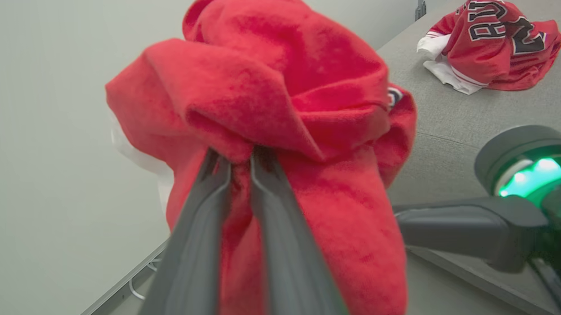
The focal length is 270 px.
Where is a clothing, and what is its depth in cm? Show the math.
Location: (489, 50)
Endpoints: (468, 94), (507, 1)
Size in pixels = √((507 − 468)² + (94 − 1)²) = 101 px
Physical size ≈ 13.3 cm
Distance = focal length × physical size ÷ size in pixels = 270 × 13.3 ÷ 101 = 35.6 cm
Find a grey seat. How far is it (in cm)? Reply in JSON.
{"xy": [436, 158], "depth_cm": 38.8}
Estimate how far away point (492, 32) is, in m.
0.367
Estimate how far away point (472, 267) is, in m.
0.403
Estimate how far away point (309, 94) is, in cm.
9.3
